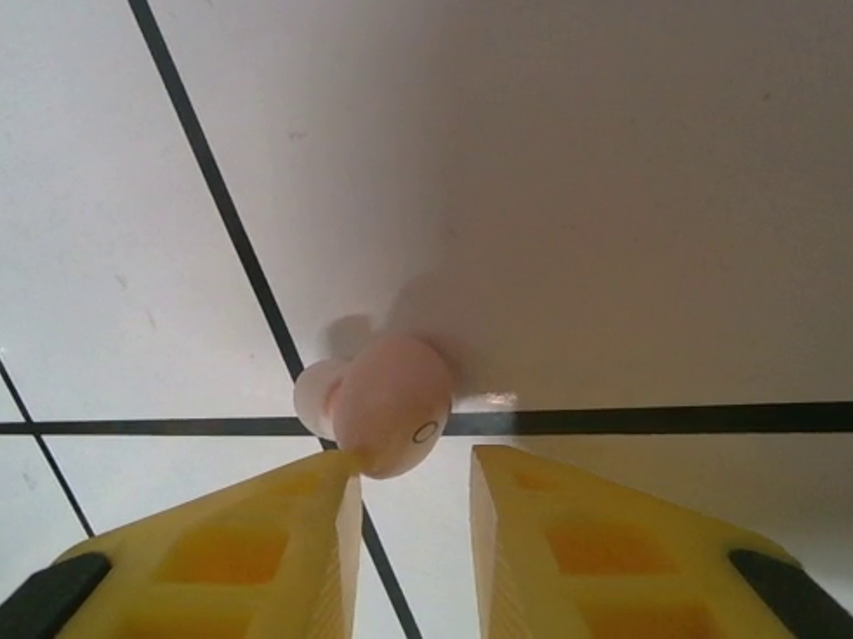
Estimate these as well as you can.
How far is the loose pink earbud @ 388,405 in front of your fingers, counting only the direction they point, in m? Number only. 0.005
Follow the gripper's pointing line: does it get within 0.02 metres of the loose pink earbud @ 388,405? yes
